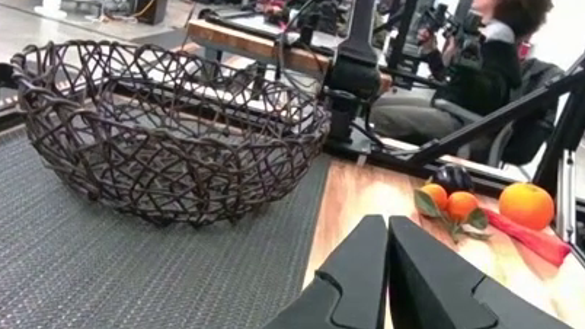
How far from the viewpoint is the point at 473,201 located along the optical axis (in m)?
0.626

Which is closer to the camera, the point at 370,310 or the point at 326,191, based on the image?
the point at 370,310

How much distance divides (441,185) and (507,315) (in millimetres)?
681

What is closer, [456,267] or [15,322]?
[456,267]

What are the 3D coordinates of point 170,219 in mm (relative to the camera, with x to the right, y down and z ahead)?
(-111, 51, 456)

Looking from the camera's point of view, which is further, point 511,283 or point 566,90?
point 566,90

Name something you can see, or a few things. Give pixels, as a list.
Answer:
- person (472, 60)

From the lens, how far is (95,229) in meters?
0.426

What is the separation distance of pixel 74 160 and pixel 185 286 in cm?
14.9

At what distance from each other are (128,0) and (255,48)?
4337mm

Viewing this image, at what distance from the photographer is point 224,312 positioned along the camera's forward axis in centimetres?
36.6

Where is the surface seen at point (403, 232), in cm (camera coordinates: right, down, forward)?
(2.2, 1.4, 9.3)

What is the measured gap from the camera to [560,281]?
526mm

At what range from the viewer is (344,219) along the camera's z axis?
555 mm

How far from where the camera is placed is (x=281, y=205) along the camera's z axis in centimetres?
54.6

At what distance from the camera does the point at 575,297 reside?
0.497 meters

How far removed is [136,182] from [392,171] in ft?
1.454

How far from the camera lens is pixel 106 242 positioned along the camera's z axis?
0.412 metres
